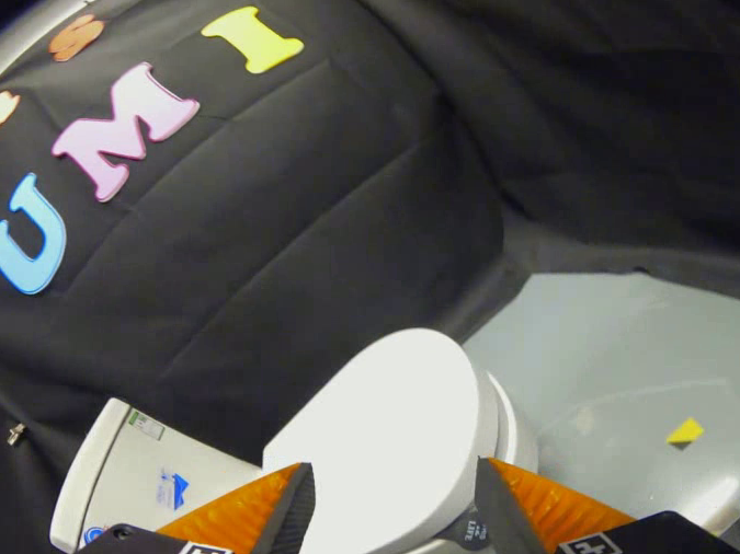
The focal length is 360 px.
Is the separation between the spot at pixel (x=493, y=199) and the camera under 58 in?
Yep
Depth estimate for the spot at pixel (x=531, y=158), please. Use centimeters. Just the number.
85.2
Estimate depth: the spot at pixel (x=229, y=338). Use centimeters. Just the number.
86.3
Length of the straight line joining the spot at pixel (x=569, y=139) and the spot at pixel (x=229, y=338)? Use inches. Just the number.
40.0
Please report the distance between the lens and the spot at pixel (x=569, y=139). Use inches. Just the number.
28.0
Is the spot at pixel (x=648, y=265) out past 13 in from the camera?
Yep
